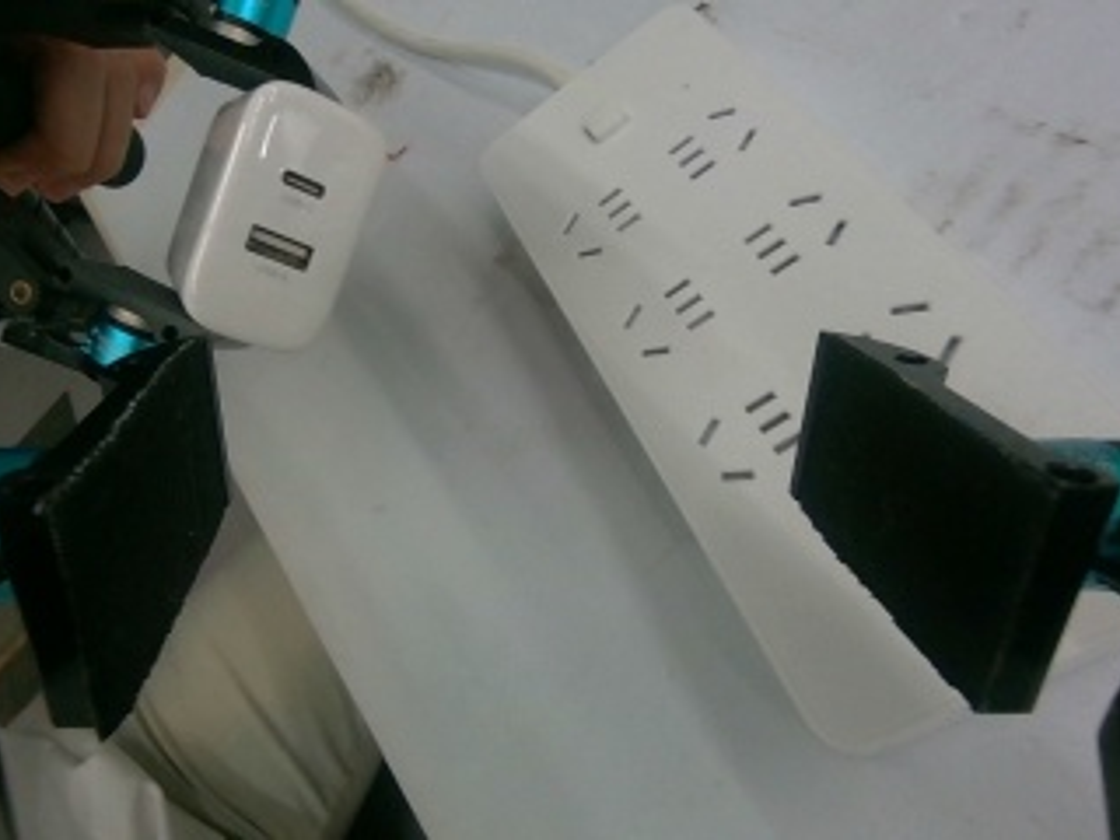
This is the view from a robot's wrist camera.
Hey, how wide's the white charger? 1.3 inches
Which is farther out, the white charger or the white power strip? the white power strip
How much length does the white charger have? 1.9 inches
